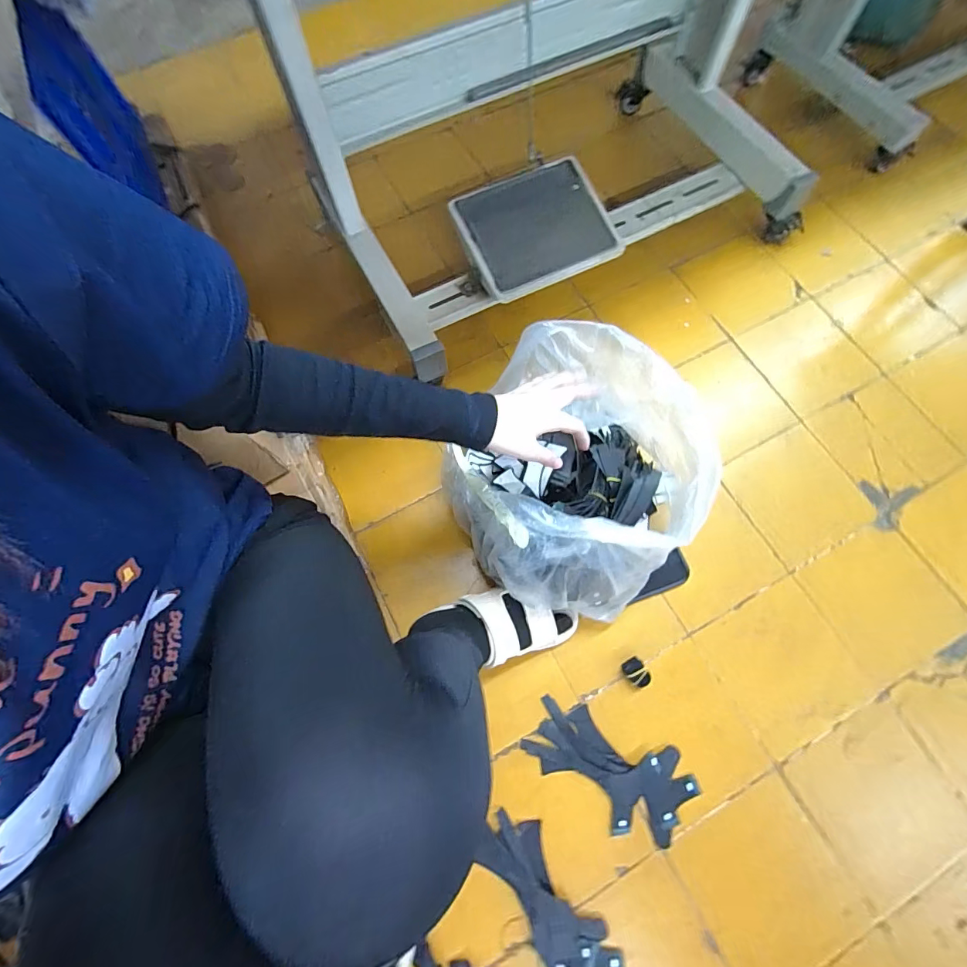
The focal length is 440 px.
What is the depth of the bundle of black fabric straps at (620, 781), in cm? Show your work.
Edge pixels: (519, 742), (678, 822)
Physical size ≈ 25.6 cm
Size in the image = √((678 − 519)² + (822 − 742)²) = 178 px
Distance from the camera = focal length × physical size ÷ size in the image = 440 × 25.6 ÷ 178 = 63.3 cm
